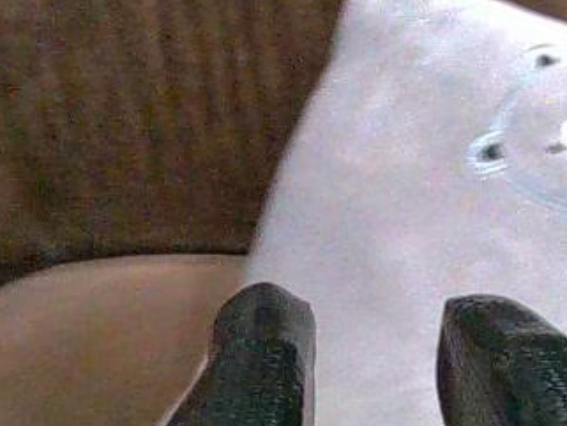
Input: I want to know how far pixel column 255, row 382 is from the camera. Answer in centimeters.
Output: 7.0
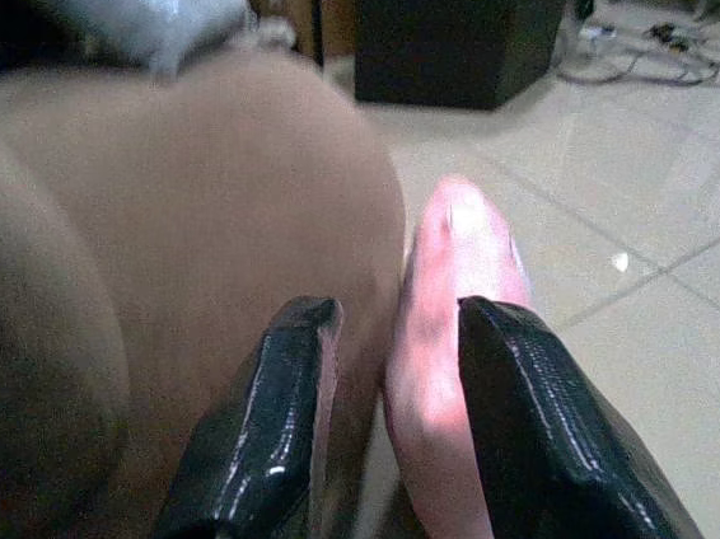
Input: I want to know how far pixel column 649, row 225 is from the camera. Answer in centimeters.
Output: 100.7
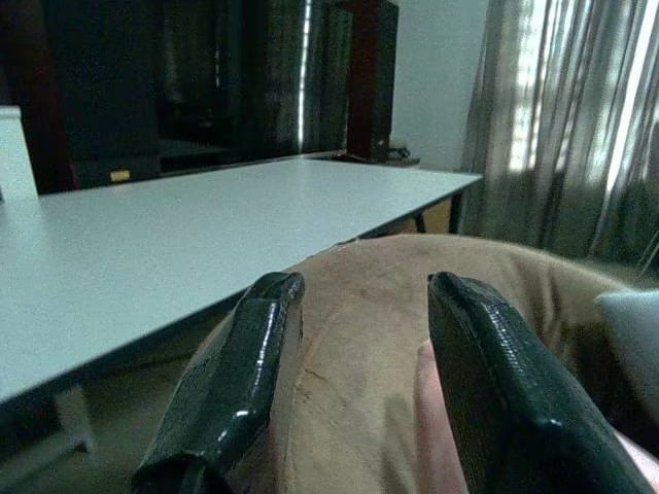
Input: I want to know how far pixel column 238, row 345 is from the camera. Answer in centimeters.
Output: 6.7
